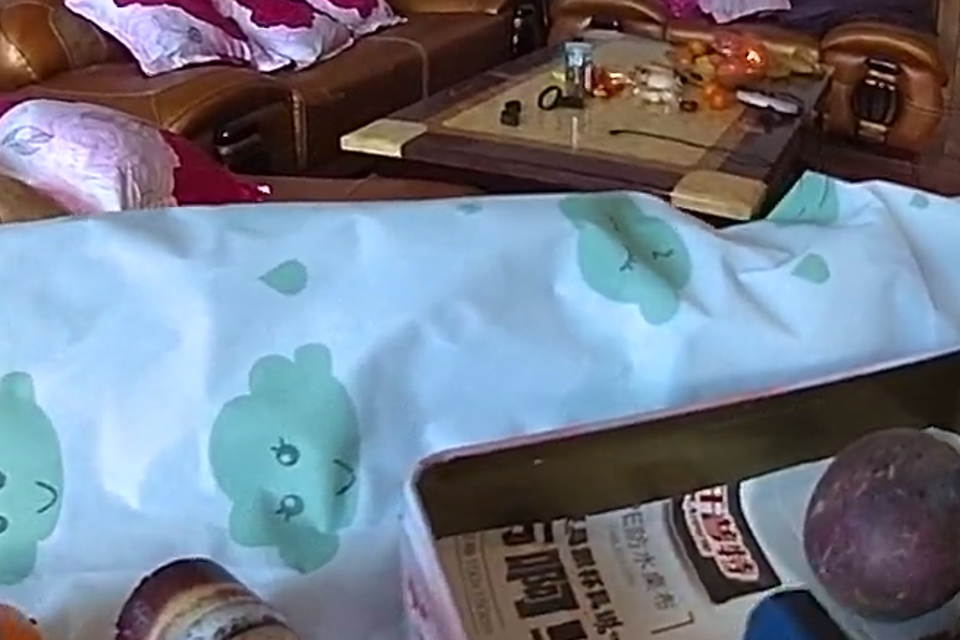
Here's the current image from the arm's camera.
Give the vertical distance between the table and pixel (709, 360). 1.3 inches
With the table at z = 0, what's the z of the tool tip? 3.0 inches
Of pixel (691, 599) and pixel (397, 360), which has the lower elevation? pixel (691, 599)
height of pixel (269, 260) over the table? 2.3 inches
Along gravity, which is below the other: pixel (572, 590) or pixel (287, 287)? pixel (572, 590)
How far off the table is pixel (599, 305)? 1.7 inches
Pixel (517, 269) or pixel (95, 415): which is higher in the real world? pixel (517, 269)
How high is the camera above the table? 6.7 inches
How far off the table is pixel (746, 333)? 1.6 inches
